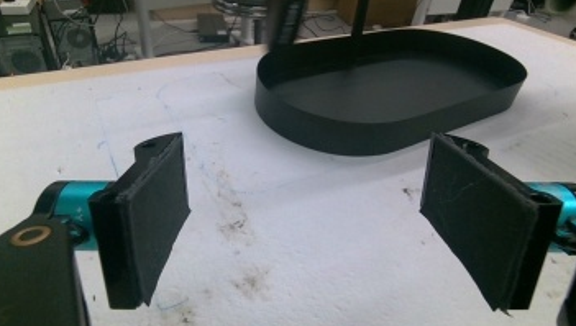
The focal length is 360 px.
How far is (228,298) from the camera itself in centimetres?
17.3

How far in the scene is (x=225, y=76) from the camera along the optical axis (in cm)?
36.1

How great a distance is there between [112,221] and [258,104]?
0.785 feet

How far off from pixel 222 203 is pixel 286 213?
40 mm

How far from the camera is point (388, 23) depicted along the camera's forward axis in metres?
2.61

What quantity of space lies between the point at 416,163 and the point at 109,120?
243 millimetres

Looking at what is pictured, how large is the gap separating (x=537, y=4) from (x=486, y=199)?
448.3 centimetres

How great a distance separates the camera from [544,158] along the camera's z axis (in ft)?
0.97

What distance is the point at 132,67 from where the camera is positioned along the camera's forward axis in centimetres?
35.8

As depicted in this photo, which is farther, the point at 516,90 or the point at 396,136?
the point at 516,90

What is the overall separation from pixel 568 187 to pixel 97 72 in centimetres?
37.6

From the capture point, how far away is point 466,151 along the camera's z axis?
0.09 m

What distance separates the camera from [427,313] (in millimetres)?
178

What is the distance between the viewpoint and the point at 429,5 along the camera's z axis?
2147 millimetres

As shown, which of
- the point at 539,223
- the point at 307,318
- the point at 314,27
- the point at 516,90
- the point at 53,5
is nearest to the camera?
the point at 539,223

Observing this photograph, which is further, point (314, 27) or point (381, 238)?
point (314, 27)

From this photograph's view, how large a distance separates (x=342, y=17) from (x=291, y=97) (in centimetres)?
264.6

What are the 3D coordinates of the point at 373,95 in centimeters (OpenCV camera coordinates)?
(8.4, -6.7, 35.5)

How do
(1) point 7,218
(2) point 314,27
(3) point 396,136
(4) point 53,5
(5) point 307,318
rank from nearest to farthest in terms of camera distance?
1. (5) point 307,318
2. (1) point 7,218
3. (3) point 396,136
4. (4) point 53,5
5. (2) point 314,27

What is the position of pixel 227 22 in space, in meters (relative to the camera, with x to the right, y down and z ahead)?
(-0.388, -0.900, 2.228)

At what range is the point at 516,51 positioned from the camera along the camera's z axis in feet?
1.65

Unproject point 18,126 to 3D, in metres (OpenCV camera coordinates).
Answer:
(-0.206, -0.028, 0.263)

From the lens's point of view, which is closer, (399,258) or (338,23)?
(399,258)
